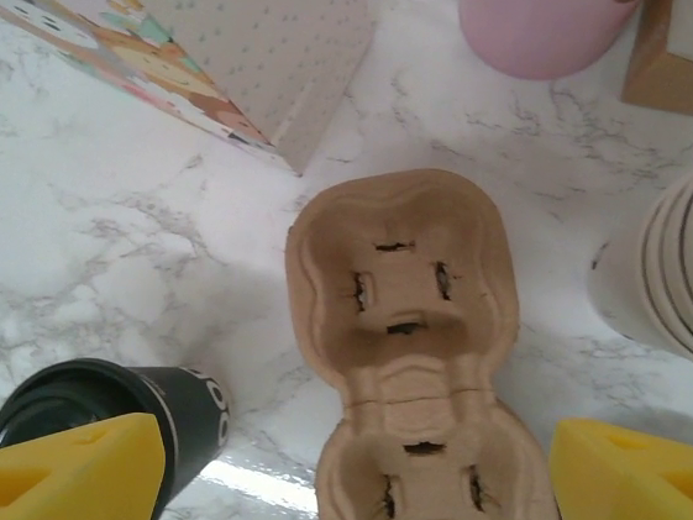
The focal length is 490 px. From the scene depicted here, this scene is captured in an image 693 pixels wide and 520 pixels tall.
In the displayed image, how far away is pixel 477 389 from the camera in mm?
222

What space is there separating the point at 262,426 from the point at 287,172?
0.553 ft

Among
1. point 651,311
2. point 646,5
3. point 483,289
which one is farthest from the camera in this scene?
point 646,5

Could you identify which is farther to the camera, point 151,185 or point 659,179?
point 151,185

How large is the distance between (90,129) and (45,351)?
0.166 m

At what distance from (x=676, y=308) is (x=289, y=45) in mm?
203

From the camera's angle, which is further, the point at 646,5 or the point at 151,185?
the point at 151,185

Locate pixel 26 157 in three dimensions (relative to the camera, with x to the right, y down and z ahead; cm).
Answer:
(-24.4, -7.8, 37.1)

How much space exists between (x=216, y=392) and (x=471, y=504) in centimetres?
15.8

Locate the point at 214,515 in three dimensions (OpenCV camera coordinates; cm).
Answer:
(-8.4, 16.4, 31.3)

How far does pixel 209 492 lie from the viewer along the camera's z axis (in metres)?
0.315

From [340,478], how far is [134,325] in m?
0.192

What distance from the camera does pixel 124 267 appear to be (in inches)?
13.61

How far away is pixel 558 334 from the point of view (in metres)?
0.291

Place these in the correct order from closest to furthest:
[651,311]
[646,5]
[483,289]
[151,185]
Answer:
[651,311] → [483,289] → [646,5] → [151,185]

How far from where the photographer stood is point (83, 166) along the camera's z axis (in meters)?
0.362

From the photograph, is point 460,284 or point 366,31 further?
point 366,31

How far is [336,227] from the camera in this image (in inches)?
9.95

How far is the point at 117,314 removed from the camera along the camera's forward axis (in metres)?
0.342

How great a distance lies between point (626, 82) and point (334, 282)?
0.222 meters

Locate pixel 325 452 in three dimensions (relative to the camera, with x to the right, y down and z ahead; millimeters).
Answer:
(-10, 89, 227)

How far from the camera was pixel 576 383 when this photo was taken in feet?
0.938

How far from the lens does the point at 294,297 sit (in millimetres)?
235
